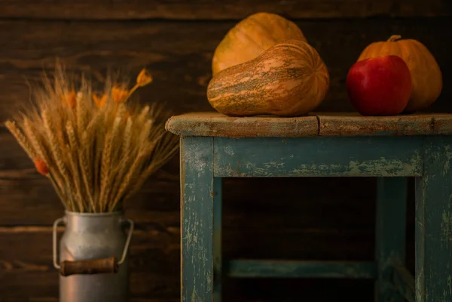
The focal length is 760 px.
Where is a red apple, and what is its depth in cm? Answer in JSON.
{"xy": [380, 85], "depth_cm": 94.5}
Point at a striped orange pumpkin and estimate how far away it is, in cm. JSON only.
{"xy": [272, 82], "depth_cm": 92.2}
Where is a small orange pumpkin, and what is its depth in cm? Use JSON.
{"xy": [253, 39], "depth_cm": 105.8}
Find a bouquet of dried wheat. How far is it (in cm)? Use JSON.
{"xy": [93, 140], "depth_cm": 103.7}
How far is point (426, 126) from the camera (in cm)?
89.1
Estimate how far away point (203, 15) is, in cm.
123.6
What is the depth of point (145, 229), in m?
1.267
